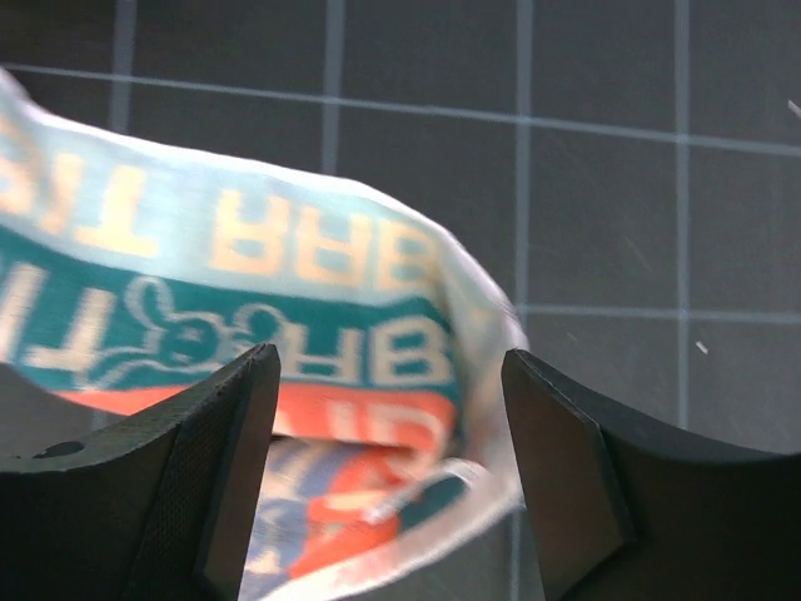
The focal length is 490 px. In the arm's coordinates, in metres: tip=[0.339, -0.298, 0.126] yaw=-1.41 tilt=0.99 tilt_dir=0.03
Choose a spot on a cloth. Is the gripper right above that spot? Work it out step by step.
Cloth: at (154, 259)
Spot straight below the gripper: (359, 360)
Error right in the image ≈ -0.096 m
Error up in the image ≈ 0.048 m
Image right, in the arm's axes = (cos(yaw), sin(yaw)) = (cos(-1.41), sin(-1.41)) = (0.160, -0.987)
Image up, in the arm's axes = (-sin(yaw), cos(yaw)) = (0.987, 0.160)
Move = error right × image right + error up × image up = -0.096 × (0.160, -0.987) + 0.048 × (0.987, 0.160) = (0.032, 0.102) m
New position = tip + move = (0.339, -0.298) + (0.032, 0.102) = (0.371, -0.196) m
Length of the move = √(0.032² + 0.102²) = 0.107 m
Lined up (within 0.02 m)? 0.107 ≥ 0.02, so no
